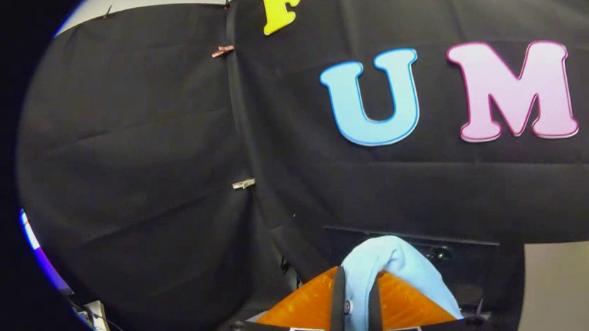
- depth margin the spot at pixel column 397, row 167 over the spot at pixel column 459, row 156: 14 centimeters
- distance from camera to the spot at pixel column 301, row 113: 85 centimeters
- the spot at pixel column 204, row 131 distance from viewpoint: 96 centimeters
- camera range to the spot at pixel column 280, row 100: 90 centimeters
